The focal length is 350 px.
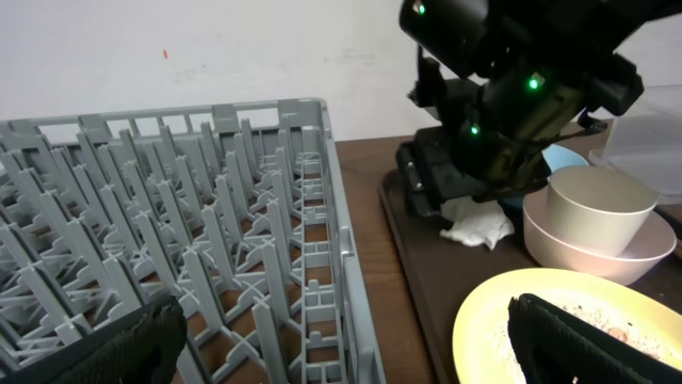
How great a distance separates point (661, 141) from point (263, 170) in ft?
1.644

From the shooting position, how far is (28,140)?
0.449m

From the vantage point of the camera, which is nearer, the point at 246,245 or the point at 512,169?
the point at 512,169

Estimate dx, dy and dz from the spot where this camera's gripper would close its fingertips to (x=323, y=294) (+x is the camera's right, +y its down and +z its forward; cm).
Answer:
(-1.7, 5.7, 21.2)

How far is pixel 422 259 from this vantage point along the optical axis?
13.74 inches

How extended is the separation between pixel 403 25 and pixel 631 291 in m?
0.273

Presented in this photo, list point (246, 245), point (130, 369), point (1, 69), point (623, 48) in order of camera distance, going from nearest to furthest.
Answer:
point (130, 369), point (246, 245), point (1, 69), point (623, 48)

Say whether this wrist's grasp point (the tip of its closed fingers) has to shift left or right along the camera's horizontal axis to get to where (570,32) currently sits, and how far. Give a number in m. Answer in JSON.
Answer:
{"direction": "right", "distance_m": 0.111}

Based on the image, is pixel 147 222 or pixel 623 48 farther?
pixel 623 48

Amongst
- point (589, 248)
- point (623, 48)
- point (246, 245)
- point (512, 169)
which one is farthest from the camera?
point (623, 48)

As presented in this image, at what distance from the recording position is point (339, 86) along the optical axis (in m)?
0.580

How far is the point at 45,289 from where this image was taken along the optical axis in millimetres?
242

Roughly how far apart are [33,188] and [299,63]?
1.295ft

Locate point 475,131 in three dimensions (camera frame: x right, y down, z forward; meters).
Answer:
(0.092, -0.043, 0.240)

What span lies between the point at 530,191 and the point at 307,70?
0.395 m

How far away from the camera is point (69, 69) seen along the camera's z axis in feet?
1.714

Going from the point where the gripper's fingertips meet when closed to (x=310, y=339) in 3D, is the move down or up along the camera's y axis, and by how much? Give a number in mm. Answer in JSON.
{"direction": "down", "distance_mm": 82}

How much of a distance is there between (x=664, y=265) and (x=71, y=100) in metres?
0.799

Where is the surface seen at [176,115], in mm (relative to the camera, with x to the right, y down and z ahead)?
(-235, -108, 484)

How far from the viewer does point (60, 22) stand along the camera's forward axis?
0.490 m

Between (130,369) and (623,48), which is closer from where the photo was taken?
(130,369)

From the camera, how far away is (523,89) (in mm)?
197

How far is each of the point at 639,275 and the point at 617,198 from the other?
0.220 feet

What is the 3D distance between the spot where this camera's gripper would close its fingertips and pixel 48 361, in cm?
6.2

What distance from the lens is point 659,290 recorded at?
301 millimetres

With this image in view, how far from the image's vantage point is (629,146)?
44.8 cm

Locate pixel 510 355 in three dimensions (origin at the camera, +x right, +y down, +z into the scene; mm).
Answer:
(123, 120, 253)
